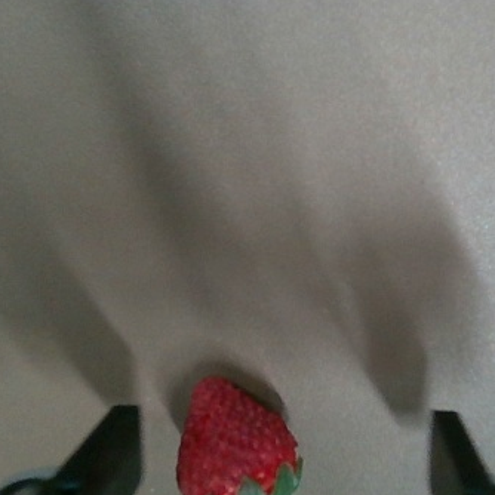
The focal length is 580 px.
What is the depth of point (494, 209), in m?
0.142
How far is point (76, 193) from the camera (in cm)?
14.4
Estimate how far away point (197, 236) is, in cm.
14.6
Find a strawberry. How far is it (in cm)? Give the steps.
Position in the image: (239, 461)
Edges: (176, 471), (283, 423)
Span in pixels = sqrt((283 - 176)**2 + (471 - 423)**2) = 117 px
Physical span ~ 2.9 cm
Distance from the camera = focal length * physical span / span in pixels = 580 * 2.9 / 117 = 14.4 cm
